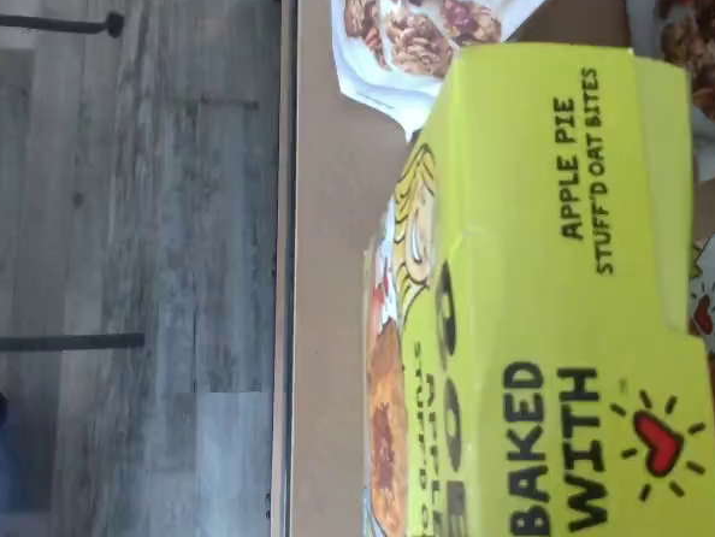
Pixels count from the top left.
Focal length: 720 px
estimated 3D distance, pixel (195, 166) to pixel (204, 158) (centimetres):
1.7
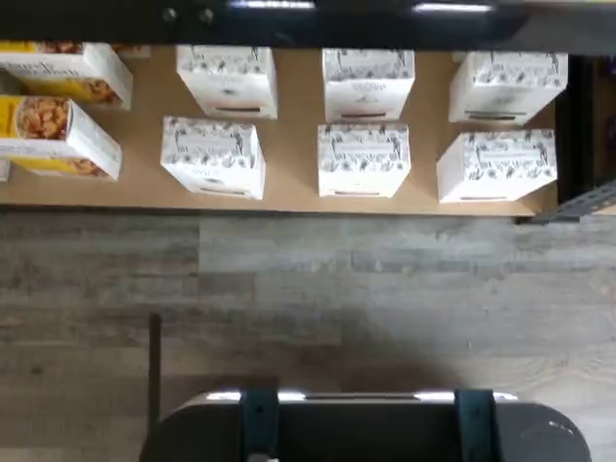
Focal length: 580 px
estimated 3D distance, pixel (564, 241) to pixel (173, 260) (centimetres):
67.9
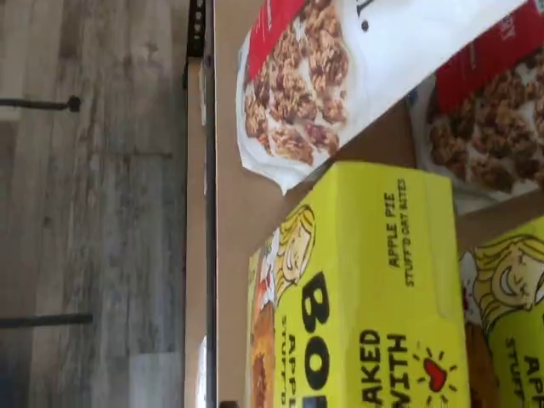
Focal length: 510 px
estimated 3D distance, pixel (155, 24) to pixel (515, 381) (centimetres):
120.3
